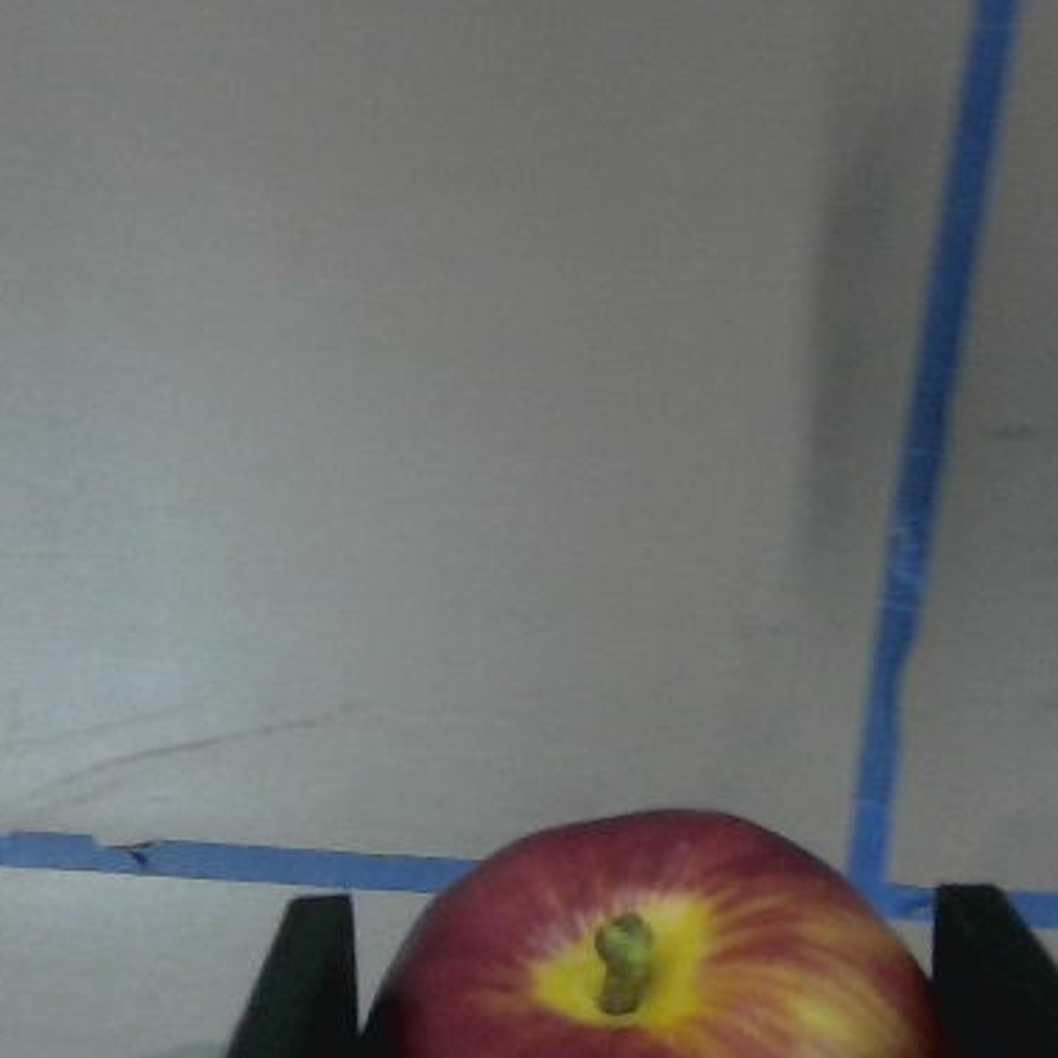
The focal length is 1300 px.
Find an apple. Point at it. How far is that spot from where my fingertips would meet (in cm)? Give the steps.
Where the fingertips would meet: pixel (640, 947), depth ≈ 16.0 cm
Apple: pixel (646, 981), depth ≈ 14.0 cm
Ahead = object depth - fingertip depth = 14.0 - 16.0 = -2.0 cm
Right of the fingertips ≈ -0.1 cm
Down from the fingertips ≈ -0.4 cm
Total distance = √(ahead² + right² + down²) = √((-2.0)² + (-0.1)² + (-0.4)²) = 2.0 cm
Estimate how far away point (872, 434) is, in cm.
29.6
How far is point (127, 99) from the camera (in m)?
0.282
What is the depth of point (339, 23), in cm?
27.8
